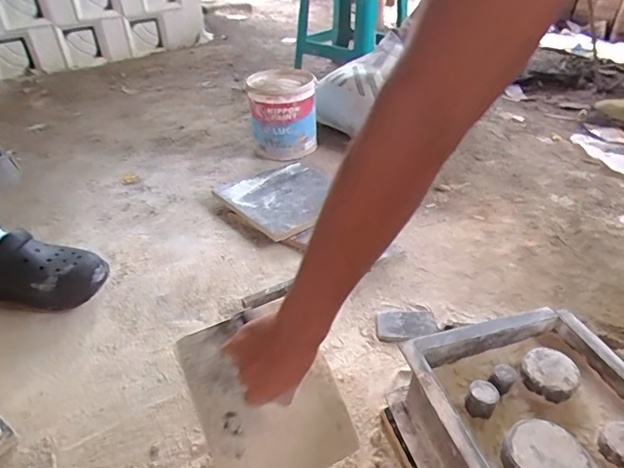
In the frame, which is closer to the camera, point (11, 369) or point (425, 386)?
point (425, 386)

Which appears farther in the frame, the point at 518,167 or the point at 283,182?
the point at 518,167

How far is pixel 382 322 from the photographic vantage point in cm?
69.4

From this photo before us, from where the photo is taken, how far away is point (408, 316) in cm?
70.7

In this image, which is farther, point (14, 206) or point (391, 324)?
point (14, 206)

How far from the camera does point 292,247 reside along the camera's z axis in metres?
0.84

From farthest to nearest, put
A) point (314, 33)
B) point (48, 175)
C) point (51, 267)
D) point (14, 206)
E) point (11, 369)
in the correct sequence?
point (314, 33)
point (48, 175)
point (14, 206)
point (51, 267)
point (11, 369)

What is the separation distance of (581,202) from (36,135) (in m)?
1.38

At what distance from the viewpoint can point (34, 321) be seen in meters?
0.66

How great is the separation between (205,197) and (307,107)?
342 mm

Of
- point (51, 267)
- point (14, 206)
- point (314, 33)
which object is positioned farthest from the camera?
point (314, 33)

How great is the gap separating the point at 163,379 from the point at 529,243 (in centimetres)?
71.2

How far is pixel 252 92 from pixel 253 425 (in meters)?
0.77

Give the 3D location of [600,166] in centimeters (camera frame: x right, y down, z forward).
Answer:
(73.9, -17.4, 113.2)

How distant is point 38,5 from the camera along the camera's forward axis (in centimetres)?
139.5

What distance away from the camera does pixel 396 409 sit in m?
0.56

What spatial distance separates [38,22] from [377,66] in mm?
1130

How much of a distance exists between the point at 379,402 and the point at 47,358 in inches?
18.35

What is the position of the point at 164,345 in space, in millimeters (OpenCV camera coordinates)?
(-220, 167, 659)

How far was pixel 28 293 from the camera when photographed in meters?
0.65

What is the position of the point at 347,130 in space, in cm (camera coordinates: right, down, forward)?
(9.1, -27.0, 115.1)

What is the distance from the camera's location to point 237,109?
139.5cm

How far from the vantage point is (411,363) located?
49.9 centimetres
